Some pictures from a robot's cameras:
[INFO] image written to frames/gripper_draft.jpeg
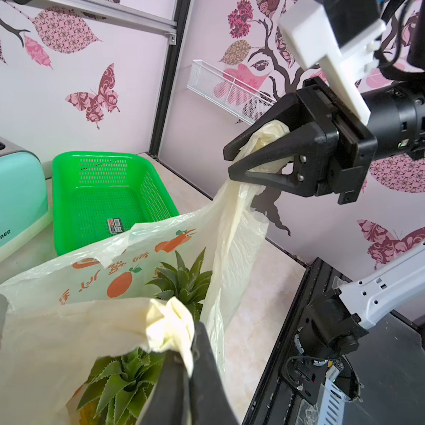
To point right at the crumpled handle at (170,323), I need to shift 1 cm left and 2 cm up.
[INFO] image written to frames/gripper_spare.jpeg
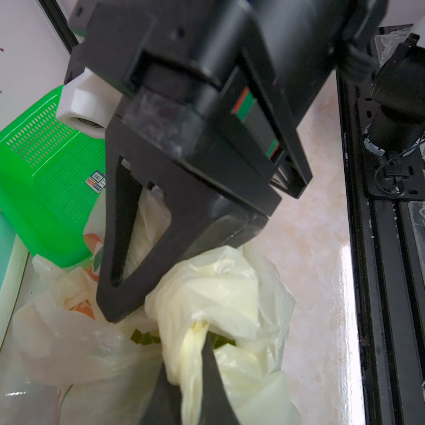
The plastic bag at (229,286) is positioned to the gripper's right.
